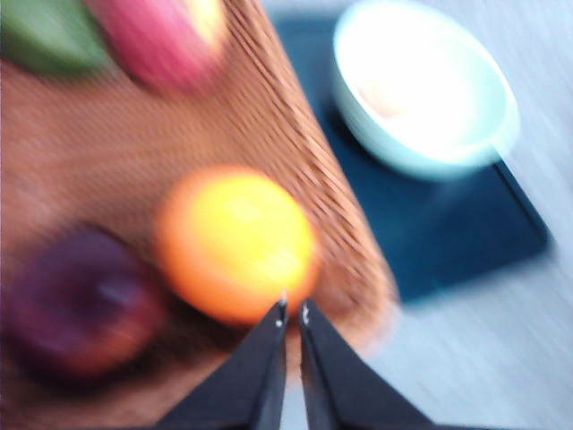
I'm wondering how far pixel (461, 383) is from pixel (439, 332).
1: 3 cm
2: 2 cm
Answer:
1
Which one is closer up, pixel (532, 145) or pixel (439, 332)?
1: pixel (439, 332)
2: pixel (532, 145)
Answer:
1
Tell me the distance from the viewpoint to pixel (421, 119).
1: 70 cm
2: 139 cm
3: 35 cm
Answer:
3
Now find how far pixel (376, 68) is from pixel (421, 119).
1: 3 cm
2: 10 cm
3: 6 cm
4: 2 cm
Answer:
3
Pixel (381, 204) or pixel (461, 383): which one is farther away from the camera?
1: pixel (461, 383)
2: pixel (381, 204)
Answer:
2
